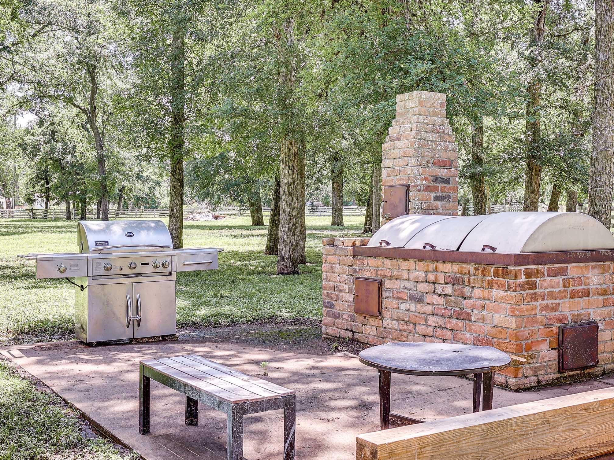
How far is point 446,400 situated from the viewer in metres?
4.71

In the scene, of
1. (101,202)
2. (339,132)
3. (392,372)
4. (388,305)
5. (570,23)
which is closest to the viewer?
(392,372)

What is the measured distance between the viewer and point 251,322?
8713 mm

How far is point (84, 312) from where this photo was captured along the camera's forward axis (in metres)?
7.11

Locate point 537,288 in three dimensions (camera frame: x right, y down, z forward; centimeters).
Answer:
(167, 43, 495)

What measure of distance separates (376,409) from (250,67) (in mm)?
10739

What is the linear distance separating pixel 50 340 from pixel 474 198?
11.6m

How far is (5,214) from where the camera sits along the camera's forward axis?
5733 cm

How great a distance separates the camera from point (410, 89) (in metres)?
10.2

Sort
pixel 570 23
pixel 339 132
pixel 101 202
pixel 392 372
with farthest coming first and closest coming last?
pixel 101 202 > pixel 570 23 > pixel 339 132 > pixel 392 372

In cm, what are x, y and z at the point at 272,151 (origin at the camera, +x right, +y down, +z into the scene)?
(-74, -180, 1596)

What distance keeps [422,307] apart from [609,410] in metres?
2.34

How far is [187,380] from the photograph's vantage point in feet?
12.3

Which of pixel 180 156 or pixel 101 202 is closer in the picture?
pixel 180 156

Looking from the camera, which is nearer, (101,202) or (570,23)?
(570,23)

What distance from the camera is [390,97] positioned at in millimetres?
10471

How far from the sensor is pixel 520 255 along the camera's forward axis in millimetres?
4812

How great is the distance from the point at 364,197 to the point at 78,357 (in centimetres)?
3260

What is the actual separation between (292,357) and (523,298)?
2303 mm

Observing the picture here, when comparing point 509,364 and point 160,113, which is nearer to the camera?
point 509,364

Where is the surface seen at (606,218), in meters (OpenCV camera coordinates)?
(5.32, -0.19, 11.89)

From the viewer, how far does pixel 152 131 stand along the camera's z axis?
1525cm

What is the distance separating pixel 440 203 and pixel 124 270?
10.6 feet
